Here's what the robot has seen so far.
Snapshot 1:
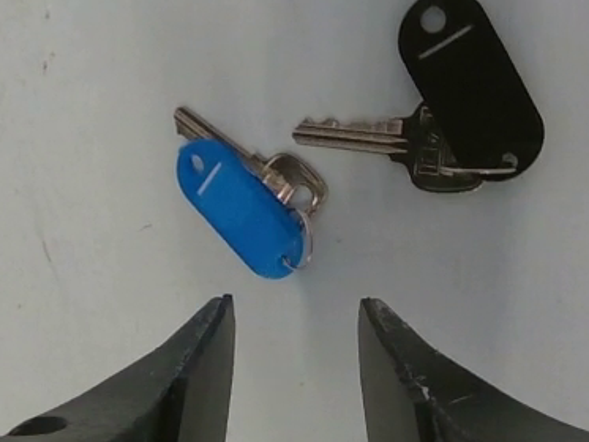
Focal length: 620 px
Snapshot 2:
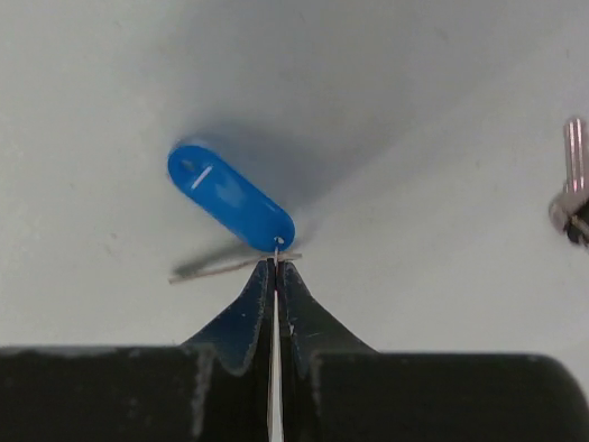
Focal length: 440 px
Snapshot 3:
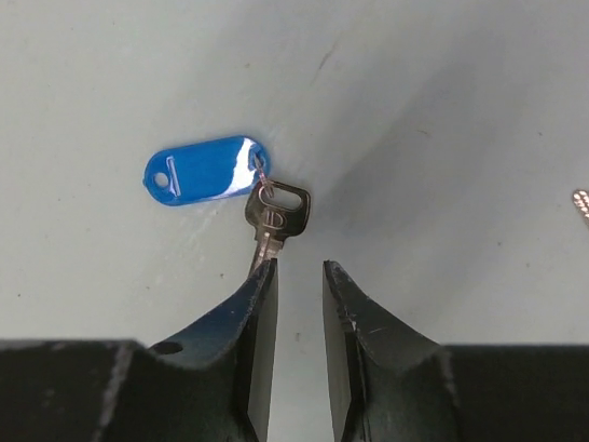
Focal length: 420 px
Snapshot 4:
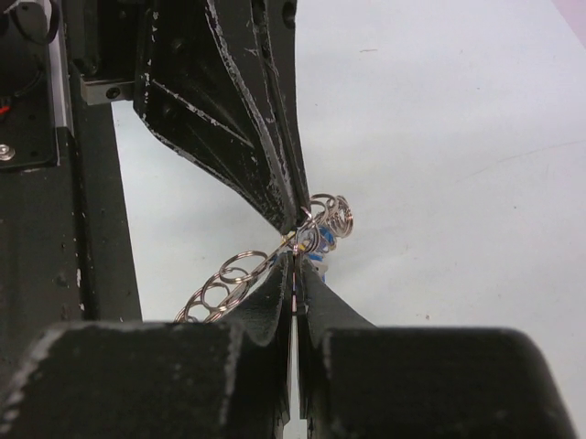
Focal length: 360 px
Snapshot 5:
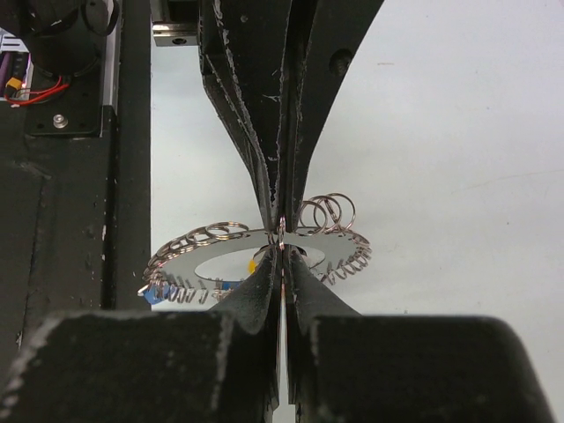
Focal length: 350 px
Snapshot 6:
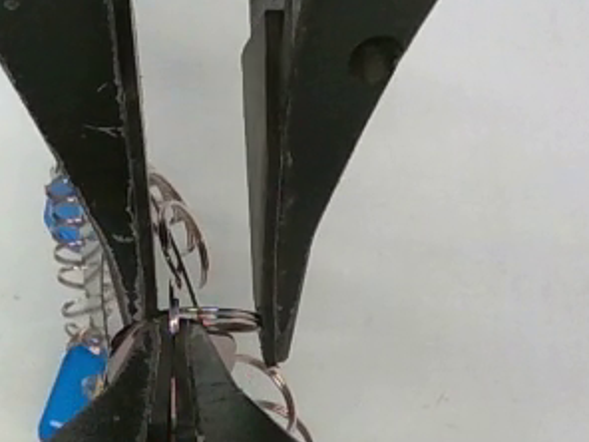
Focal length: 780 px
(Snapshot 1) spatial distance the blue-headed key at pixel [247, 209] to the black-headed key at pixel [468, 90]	3 inches
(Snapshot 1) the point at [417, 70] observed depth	6 inches
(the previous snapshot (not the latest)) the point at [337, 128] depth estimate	17 inches
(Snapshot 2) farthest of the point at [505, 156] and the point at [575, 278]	the point at [575, 278]
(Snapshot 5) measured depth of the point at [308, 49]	4 inches
